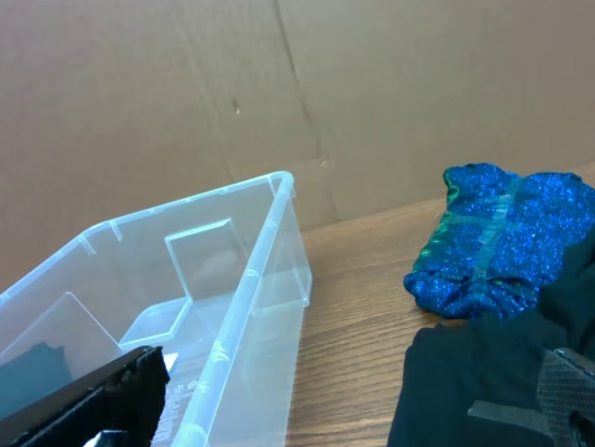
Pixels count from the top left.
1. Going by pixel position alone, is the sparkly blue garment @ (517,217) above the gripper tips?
Yes.
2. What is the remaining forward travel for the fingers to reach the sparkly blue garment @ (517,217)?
11.8 inches.
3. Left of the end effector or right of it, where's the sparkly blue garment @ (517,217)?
Right.
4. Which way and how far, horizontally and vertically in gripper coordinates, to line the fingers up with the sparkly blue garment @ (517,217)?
Right by 6.5 inches and down by 3.7 inches.
